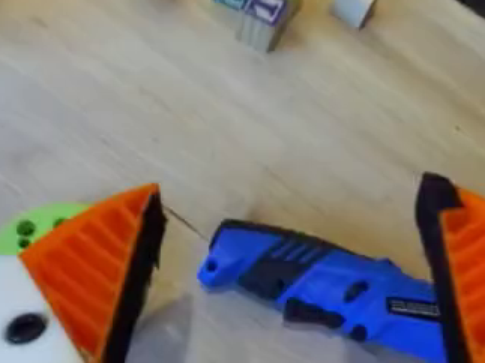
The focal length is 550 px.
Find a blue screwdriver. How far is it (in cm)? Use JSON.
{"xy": [323, 288], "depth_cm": 30.9}
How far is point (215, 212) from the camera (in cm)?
35.5
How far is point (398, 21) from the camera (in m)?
0.462
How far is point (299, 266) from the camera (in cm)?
31.1
